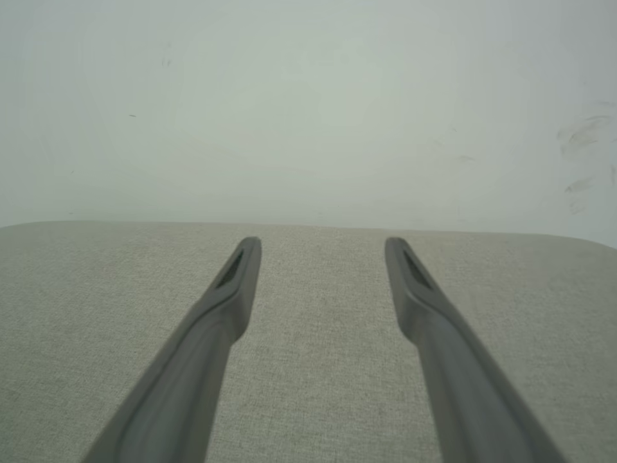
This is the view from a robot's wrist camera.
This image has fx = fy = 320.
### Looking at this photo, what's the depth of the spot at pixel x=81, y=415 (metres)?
About 0.243 m.

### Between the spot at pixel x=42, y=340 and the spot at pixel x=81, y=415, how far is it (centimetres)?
About 11.3 cm.

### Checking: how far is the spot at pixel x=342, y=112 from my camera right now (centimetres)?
About 56.3 cm.

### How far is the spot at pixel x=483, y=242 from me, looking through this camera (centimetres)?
About 43.1 cm.

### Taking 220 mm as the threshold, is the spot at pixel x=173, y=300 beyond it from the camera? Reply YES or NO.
YES.

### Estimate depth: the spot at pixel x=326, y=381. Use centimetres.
About 25.1 cm.

